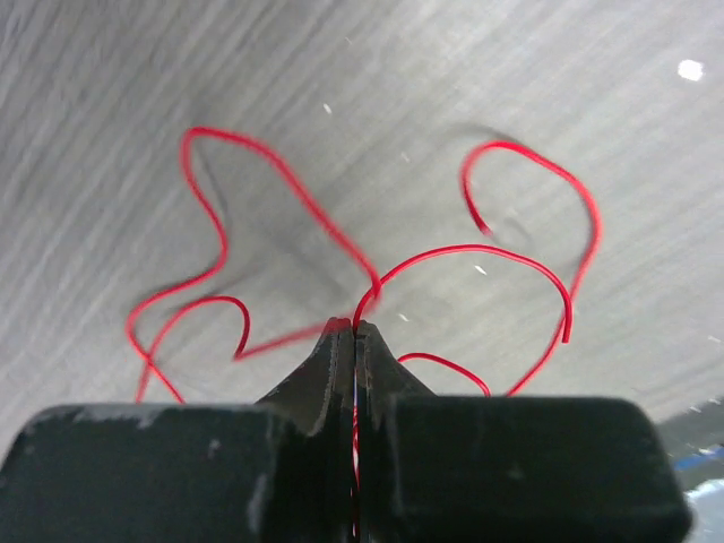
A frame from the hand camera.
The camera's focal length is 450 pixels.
Depth difference? the surface at (x=36, y=320) vs. the surface at (x=272, y=200). Answer in millimeters.
26 mm

Depth difference? the surface at (x=671, y=160) vs. the surface at (x=129, y=525). Answer in millimeters.
104 mm

Depth difference? the surface at (x=698, y=278) vs. the surface at (x=98, y=218). Answer in millimeters.
37 mm

